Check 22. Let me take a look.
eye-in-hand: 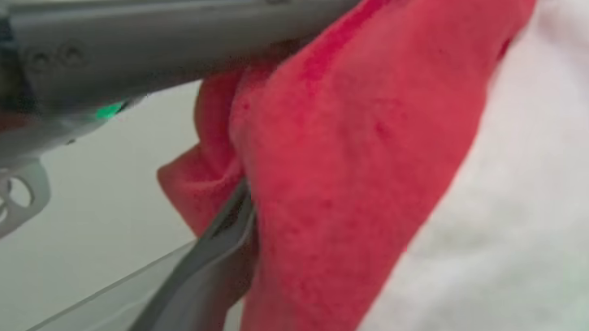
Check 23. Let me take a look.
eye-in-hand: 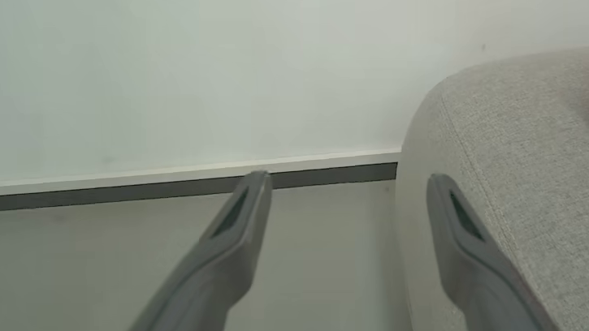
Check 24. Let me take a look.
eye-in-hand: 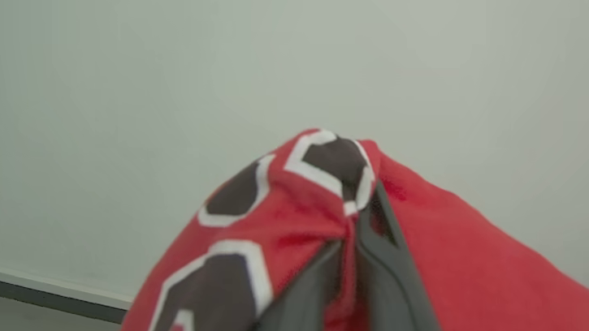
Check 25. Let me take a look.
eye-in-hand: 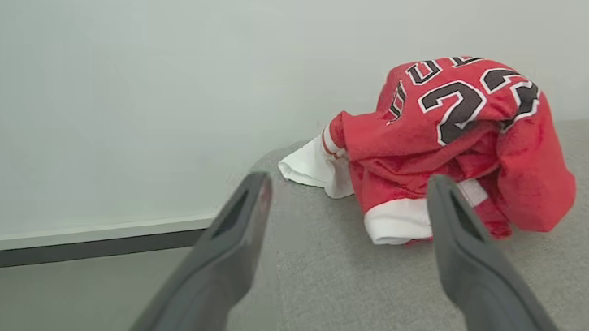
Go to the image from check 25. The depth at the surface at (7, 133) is 68.6 cm.
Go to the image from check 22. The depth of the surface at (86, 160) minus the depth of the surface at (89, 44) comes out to 59.5 cm.
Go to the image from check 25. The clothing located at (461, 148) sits 25.6 cm from the camera.
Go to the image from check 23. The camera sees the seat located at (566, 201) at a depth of 21.0 cm.
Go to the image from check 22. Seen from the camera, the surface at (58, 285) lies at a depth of 66.3 cm.
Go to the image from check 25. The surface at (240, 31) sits 65.7 cm from the camera.
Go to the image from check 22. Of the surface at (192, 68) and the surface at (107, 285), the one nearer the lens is the surface at (192, 68).
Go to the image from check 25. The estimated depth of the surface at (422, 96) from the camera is 26.6 cm.
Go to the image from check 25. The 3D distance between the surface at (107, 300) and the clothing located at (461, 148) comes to 68.8 cm.
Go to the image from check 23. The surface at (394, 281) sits 58.9 cm from the camera.
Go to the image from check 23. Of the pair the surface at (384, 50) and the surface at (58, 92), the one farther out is the surface at (58, 92).
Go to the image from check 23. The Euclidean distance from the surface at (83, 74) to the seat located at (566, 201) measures 71.0 cm.
